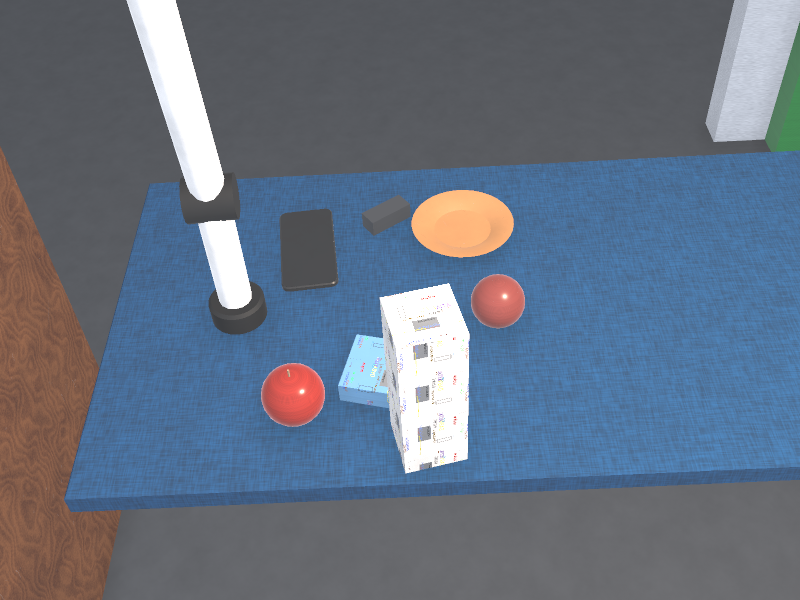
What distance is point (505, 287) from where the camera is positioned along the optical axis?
1084mm

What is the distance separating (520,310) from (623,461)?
22.0 cm

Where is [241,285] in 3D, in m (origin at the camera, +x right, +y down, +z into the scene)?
(-0.193, -0.018, 1.102)

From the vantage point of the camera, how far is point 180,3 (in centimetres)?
320.4

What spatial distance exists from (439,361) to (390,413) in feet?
0.56

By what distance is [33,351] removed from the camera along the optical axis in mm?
1402

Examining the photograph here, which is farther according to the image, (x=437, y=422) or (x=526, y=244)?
(x=526, y=244)

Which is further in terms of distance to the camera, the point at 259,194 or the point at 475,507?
the point at 475,507

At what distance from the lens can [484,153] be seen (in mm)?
2516

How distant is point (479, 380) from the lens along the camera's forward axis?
1070mm

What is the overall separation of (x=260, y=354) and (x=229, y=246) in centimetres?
14.6

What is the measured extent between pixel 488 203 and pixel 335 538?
770mm

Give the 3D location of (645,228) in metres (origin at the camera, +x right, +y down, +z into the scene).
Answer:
(0.338, -0.098, 1.242)

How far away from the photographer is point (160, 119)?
8.876ft

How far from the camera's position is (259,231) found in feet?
4.18

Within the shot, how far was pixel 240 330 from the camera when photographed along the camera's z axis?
1.13 m

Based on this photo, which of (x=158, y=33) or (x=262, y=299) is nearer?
(x=158, y=33)
